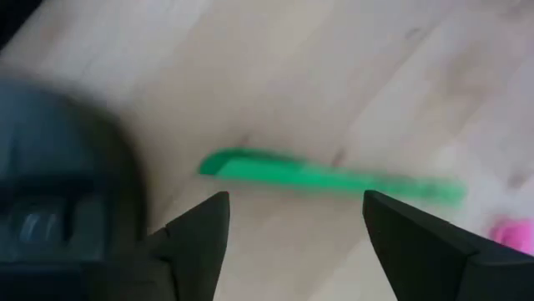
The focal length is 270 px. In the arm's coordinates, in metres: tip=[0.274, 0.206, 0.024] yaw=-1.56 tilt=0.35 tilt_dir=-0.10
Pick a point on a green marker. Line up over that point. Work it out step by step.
Green marker: at (329, 177)
Spot straight below the gripper: (286, 190)
Gap right in the picture ≈ 0.022 m
Gap up in the picture ≈ 0.007 m
Picture right, in the arm's axes = (cos(yaw), sin(yaw)) = (cos(-1.56), sin(-1.56)) = (0.011, -1.000)
Picture up, in the arm's axes = (-sin(yaw), cos(yaw)) = (1.000, 0.011)
Move = gap right * picture right + gap up * picture up = 0.022 * (0.011, -1.000) + 0.007 * (1.000, 0.011) = (0.007, -0.022) m
New position = tip + move = (0.274, 0.206) + (0.007, -0.022) = (0.281, 0.184) m
Distance to move = sqrt(0.007^2 + (-0.022)^2) = 0.023 m
Already lined up (within 0.02 m)? 0.023 >= 0.02, so no
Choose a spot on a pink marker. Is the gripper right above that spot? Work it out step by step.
Pink marker: at (513, 232)
Spot straight below the gripper: (286, 190)
Gap right in the picture ≈ 0.117 m
Gap up in the picture ≈ -0.022 m
Picture right, in the arm's axes = (cos(yaw), sin(yaw)) = (cos(-1.56), sin(-1.56)) = (0.011, -1.000)
Picture up, in the arm's axes = (-sin(yaw), cos(yaw)) = (1.000, 0.011)
Move = gap right * picture right + gap up * picture up = 0.117 * (0.011, -1.000) + (-0.022) * (1.000, 0.011) = (-0.021, -0.117) m
New position = tip + move = (0.274, 0.206) + (-0.021, -0.117) = (0.253, 0.089) m
Distance to move = sqrt((-0.021)^2 + (-0.117)^2) = 0.119 m
Lined up (within 0.02 m)? 0.119 >= 0.02, so no
